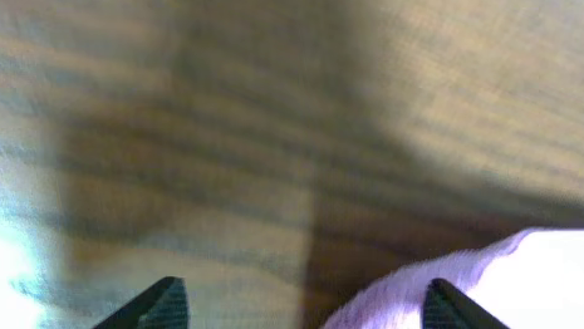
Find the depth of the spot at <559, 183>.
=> Roughly 0.189 metres.
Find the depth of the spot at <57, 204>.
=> Roughly 0.106 metres.
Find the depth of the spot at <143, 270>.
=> Roughly 0.116 metres.
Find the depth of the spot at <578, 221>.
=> Roughly 0.197 metres.
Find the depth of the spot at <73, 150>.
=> Roughly 0.106 metres.
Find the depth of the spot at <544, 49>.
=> Roughly 0.178 metres.
